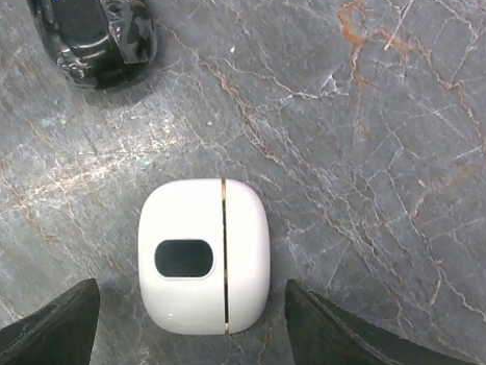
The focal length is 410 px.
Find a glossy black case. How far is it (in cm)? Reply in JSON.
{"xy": [96, 29], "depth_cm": 13.1}
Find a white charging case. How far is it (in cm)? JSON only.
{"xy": [204, 241], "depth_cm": 13.2}
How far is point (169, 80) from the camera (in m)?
0.155
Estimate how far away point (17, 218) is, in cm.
15.8
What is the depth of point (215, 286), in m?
0.132
